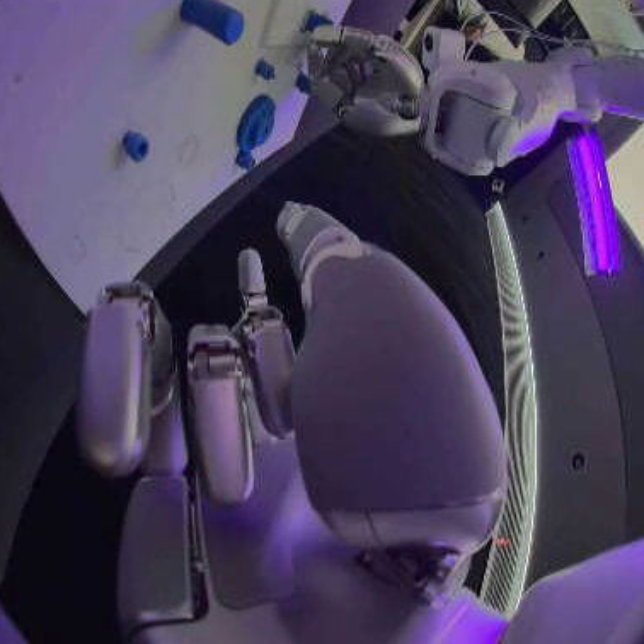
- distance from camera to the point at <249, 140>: 225 millimetres.
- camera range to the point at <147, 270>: 219 millimetres.
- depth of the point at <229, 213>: 345 millimetres.
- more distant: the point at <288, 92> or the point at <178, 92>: The point at <288, 92>.
